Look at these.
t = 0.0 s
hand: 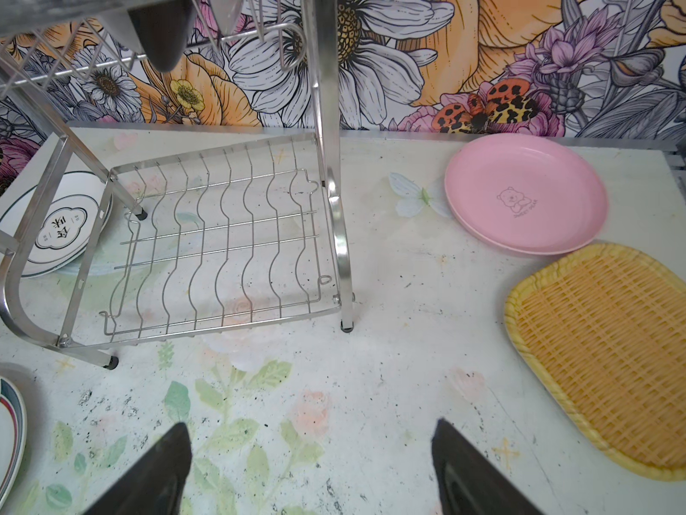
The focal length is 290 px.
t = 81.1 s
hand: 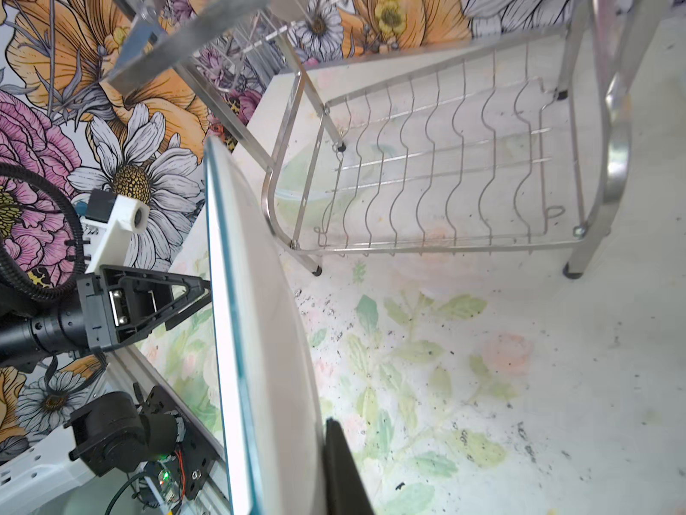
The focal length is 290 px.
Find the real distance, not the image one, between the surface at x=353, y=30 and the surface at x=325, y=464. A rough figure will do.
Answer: Around 73 cm
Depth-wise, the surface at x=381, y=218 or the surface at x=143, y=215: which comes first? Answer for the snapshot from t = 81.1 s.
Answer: The surface at x=143, y=215
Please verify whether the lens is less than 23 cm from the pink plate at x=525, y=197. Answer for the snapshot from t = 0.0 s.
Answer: No
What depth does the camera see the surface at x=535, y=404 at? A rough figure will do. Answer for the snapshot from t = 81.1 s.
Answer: Around 30 cm
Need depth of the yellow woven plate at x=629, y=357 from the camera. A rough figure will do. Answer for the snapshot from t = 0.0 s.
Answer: Around 33 cm
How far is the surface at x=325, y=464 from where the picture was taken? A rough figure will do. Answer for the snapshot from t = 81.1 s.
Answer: Around 7 cm
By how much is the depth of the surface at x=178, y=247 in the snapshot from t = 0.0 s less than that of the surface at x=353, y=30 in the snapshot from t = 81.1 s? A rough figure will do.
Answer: 20 cm
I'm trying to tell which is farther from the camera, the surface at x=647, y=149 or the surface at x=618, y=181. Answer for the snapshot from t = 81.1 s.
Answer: The surface at x=647, y=149
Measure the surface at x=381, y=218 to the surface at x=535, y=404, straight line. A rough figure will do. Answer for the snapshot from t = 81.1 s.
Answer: Around 27 cm
